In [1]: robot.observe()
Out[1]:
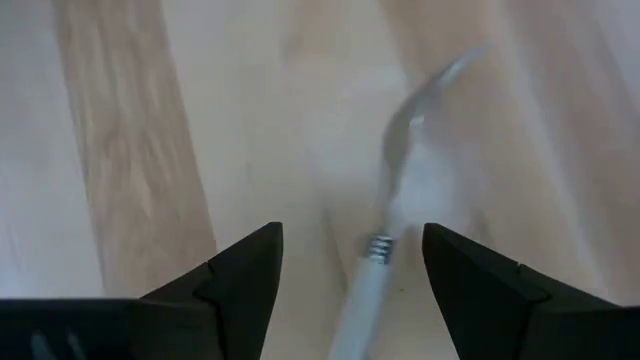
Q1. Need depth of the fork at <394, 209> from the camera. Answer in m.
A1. 0.123

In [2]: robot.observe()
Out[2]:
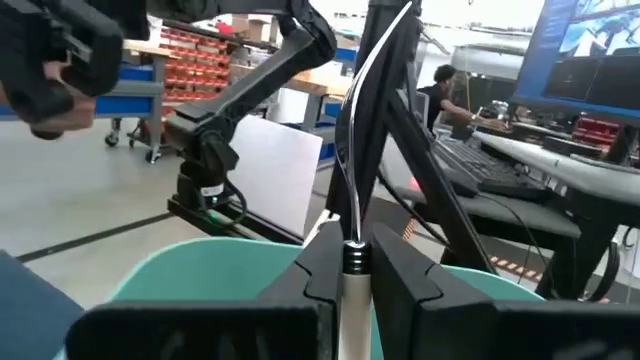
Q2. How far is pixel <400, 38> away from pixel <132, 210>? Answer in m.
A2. 1.746

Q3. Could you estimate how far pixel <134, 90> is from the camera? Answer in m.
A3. 2.129

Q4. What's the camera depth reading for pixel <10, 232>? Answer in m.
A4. 1.288

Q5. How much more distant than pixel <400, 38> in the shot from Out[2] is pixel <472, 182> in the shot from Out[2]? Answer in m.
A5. 0.414

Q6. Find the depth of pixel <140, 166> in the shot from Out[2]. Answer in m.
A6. 2.193

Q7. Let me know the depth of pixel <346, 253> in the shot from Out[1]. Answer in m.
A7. 0.122

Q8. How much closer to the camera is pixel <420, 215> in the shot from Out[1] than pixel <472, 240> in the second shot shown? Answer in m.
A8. 0.167

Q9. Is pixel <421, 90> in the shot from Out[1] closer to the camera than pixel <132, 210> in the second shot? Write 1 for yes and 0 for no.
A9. 1

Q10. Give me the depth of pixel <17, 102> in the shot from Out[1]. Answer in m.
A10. 0.139

